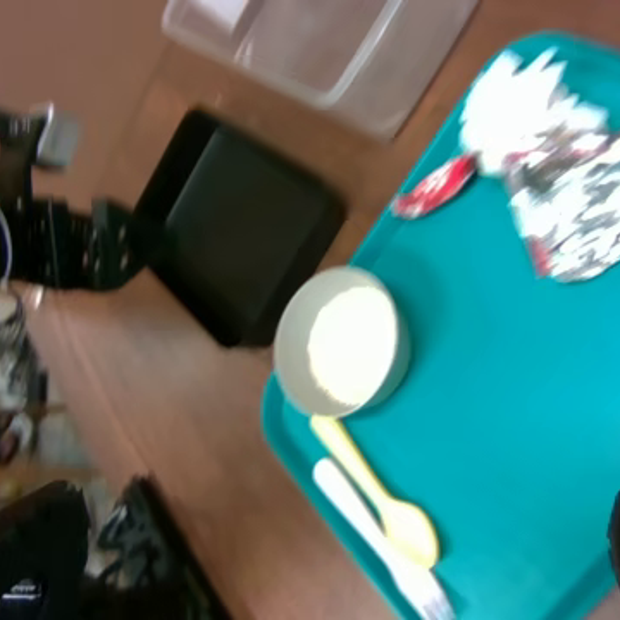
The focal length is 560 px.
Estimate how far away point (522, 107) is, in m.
0.396
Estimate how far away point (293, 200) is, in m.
0.572
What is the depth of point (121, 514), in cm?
58.1
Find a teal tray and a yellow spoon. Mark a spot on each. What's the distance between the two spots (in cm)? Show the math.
Teal tray: at (596, 386), depth ≈ 37.0 cm
Yellow spoon: at (409, 527), depth ≈ 41.5 cm
Offset across the image ≈ 16.4 cm
Depth offset = 41.5 − 37.0 = 4.5 cm
Total distance = √(offset across the image² + depth offset²) = √(16.4² + 4.5²) = 17.0 cm
